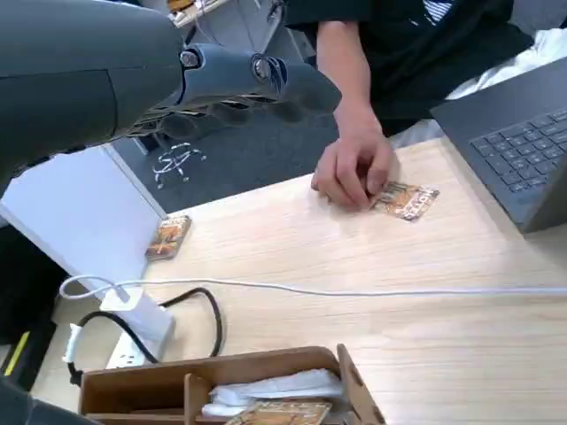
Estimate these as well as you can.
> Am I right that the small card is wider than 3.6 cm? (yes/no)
Yes.
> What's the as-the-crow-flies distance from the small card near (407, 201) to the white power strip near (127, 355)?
The white power strip lies at a distance from the small card of about 35.5 cm.
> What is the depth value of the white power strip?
In camera coordinates, the white power strip has a depth of 41.9 cm.
